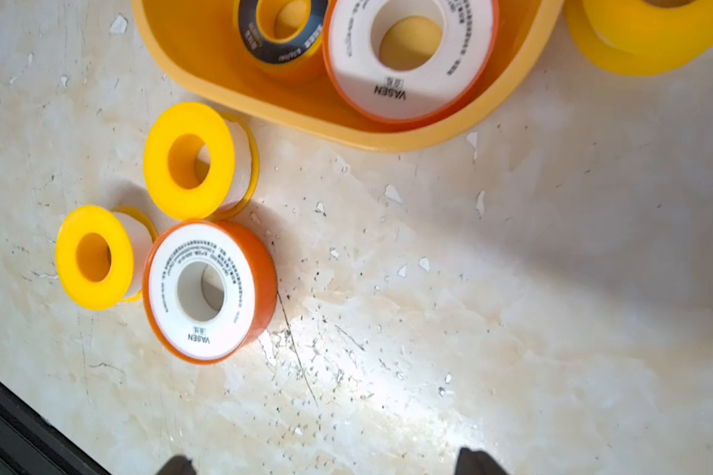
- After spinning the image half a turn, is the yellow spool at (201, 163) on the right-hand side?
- yes
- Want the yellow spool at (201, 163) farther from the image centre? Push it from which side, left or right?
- right
